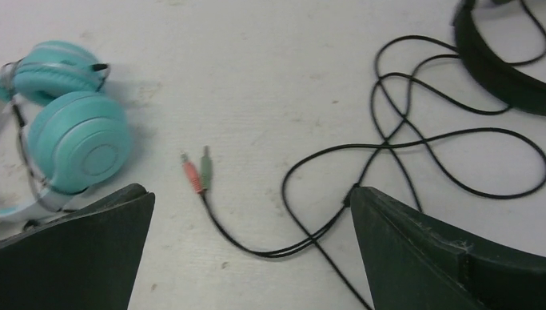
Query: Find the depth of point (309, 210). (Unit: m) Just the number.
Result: 0.304
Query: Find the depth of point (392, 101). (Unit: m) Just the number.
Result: 0.341
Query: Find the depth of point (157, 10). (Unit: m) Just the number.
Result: 0.431
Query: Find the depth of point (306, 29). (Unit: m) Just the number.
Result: 0.392
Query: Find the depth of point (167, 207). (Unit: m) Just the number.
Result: 0.317
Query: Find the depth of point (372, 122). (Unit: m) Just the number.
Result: 0.333
